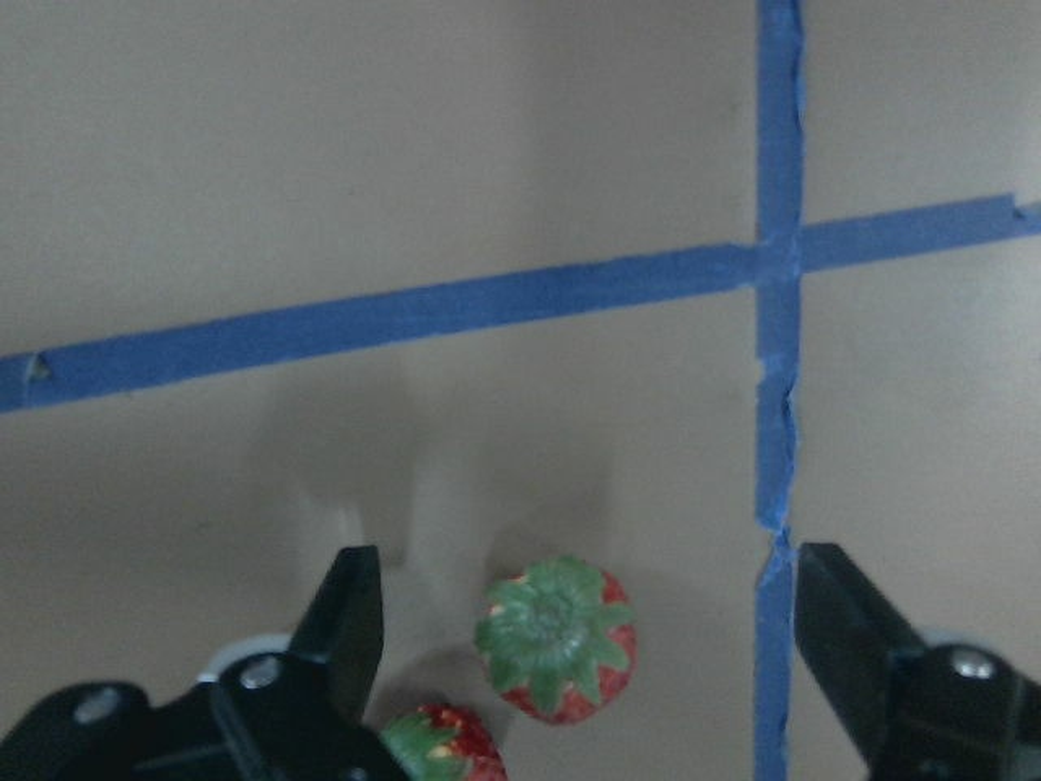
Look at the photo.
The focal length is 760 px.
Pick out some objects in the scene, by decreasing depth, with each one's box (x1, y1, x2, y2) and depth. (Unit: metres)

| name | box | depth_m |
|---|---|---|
| red strawberry | [381, 705, 507, 781] | 0.152 |
| red strawberry | [475, 556, 636, 724] | 0.141 |

